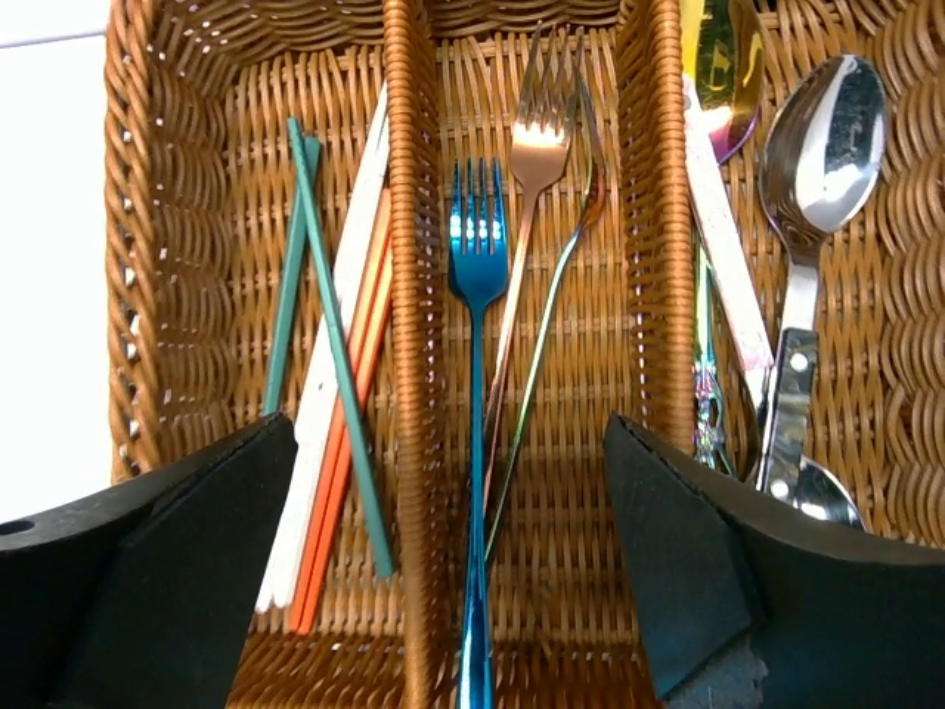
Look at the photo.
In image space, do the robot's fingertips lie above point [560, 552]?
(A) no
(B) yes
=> (B) yes
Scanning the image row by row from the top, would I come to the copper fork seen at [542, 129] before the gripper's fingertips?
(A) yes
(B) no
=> (A) yes
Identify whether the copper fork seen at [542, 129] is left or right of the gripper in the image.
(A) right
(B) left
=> (A) right
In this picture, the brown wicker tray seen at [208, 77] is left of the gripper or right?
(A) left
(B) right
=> (A) left
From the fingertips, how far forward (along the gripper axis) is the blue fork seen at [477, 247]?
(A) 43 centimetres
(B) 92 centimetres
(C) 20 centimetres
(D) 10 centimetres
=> (D) 10 centimetres
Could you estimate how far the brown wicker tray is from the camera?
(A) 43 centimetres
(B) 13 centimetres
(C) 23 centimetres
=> (C) 23 centimetres
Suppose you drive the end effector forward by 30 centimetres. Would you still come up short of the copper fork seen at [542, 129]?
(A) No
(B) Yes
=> (A) No
